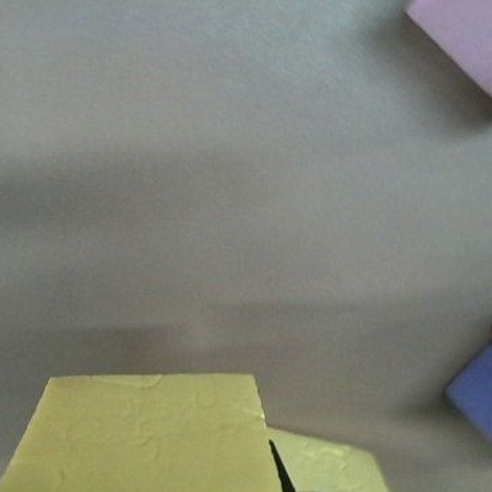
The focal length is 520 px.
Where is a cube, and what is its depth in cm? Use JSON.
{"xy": [140, 481], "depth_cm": 11.1}
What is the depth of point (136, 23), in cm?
20.1
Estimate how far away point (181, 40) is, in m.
0.202
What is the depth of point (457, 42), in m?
0.186
